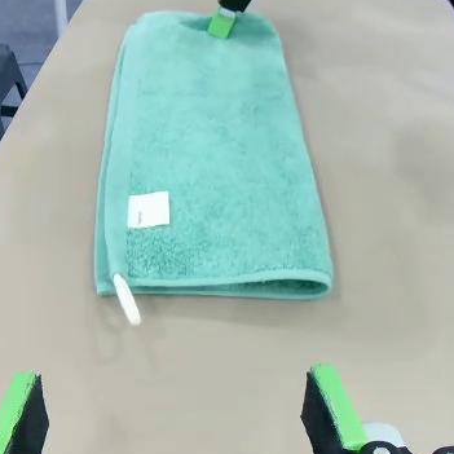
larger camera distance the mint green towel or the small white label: mint green towel
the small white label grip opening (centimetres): 3.0
